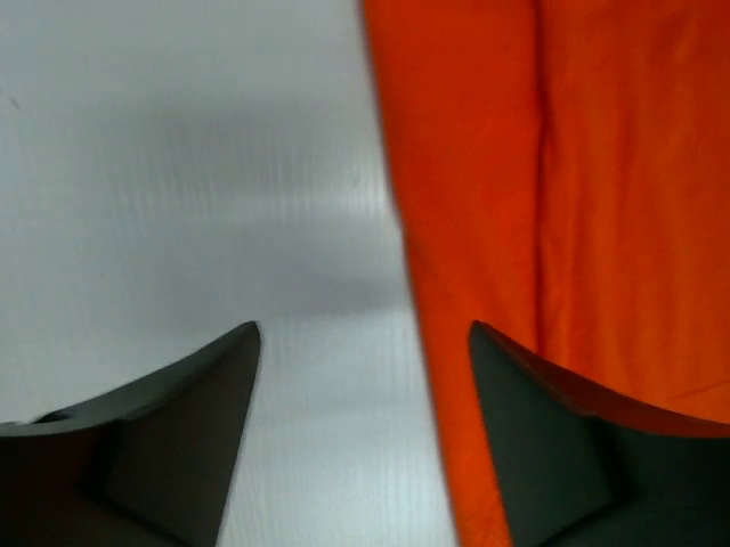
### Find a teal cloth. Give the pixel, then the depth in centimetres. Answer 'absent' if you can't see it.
absent

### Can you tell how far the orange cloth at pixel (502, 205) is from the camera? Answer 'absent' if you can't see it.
Approx. 20.1 cm

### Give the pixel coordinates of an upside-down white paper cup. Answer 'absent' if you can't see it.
absent

